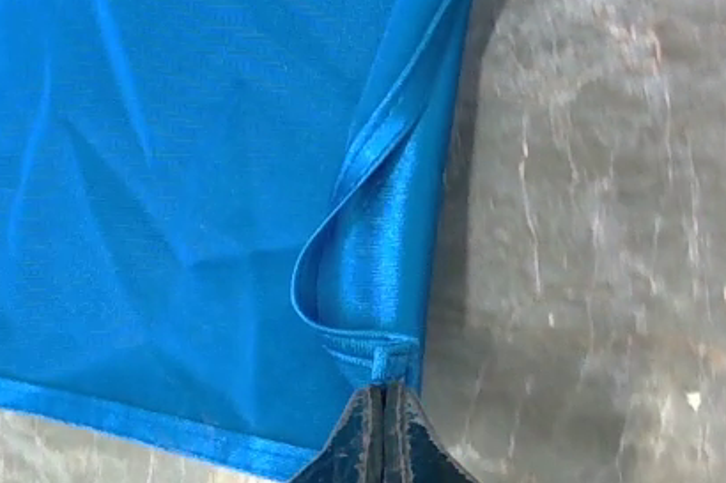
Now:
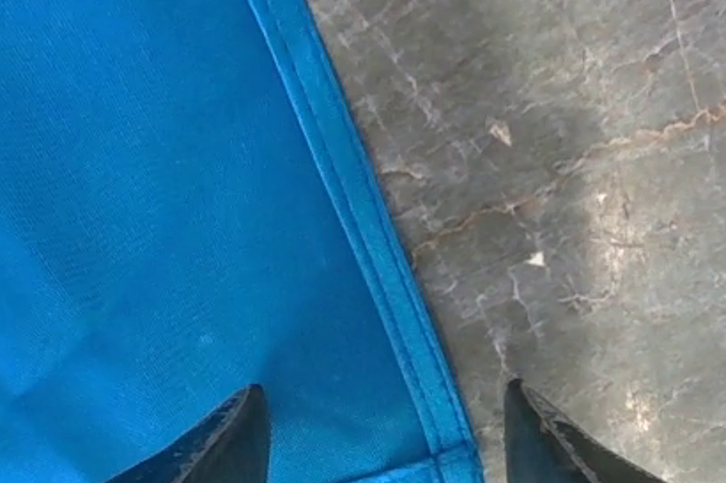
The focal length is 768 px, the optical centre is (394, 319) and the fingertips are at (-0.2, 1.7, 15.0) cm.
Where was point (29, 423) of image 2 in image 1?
[254, 273]
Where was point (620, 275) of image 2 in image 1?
out of view
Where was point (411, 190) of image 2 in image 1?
[644, 292]
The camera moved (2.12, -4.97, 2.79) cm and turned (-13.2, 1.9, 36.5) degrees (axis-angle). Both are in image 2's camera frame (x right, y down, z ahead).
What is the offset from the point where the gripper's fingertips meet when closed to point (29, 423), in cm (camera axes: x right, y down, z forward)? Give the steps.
Match in image 1: (254, 273)
Lens distortion: small
Without the rotation = (254, 273) rotated by (13.2, -1.9, -36.5) degrees = (169, 207)
Parallax in y = 207 - 423 = -216 px
Pixels from centre = 207 - 319 = -112 px
Depth = (focal length * move down - pixels from centre * move ahead) / parallax = (768 * (-4.97) - (-112) * 2.79) / (-216) = (-3816.96 - (-312.48)) / (-216) = -3504.48 / (-216) = 16.2 cm
Right of the camera = (x - centre x) * depth / focal length = (29 - 394) * 16.2 / 768 = -7.7 cm
Down from the camera = (y - centre y) * depth / focal length = (423 - 319) * 16.2 / 768 = 2.2 cm
From the fingertips = (right, down, depth) - fingertips = (-7.7, 2.2, 16.2) - (-0.2, 1.7, 15.0) = (-7.5, 0.5, 1.2) cm
If I closed now, would that point be between the fingertips? no
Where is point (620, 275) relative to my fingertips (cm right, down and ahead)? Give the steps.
Match in image 1: out of view, so can't triangulate
Estimated depth ≈ 14.1 cm
Right of the camera = (x - centre x) * depth / focal length = (620 - 394) * 14.1 / 768 = 4.1 cm
Down from the camera = (y - centre y) * depth / focal length = (275 - 319) * 14.1 / 768 = -0.8 cm
From the fingertips = (right, down, depth) - fingertips = (4.1, -0.8, 14.1) - (-0.2, 1.7, 15.0) = (4.3, -2.5, -0.9) cm
If I closed now, would that point be between the fingertips? no
